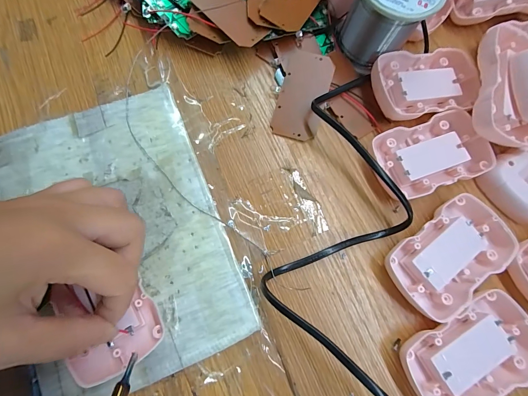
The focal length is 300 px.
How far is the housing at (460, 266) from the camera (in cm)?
21.0
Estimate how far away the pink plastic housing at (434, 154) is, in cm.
23.1
